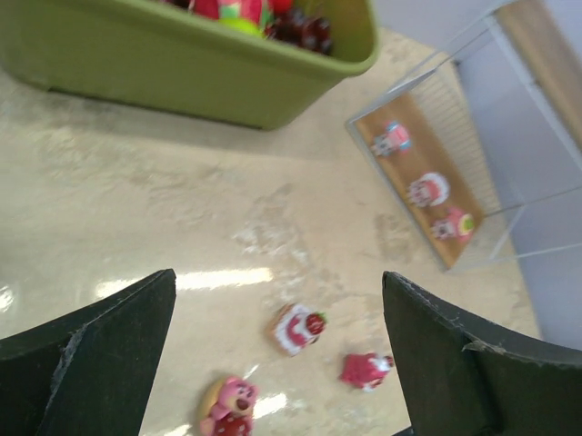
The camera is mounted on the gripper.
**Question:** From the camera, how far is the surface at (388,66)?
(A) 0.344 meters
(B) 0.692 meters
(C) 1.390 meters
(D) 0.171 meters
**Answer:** B

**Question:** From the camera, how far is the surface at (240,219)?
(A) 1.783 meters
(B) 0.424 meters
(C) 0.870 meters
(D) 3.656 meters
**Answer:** B

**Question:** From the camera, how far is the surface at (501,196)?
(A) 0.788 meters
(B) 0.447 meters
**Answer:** A

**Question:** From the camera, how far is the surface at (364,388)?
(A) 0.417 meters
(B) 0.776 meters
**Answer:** A

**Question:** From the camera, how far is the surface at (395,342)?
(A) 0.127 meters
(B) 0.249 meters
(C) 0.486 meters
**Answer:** A

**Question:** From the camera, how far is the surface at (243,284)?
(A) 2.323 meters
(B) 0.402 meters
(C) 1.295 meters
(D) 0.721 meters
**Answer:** B

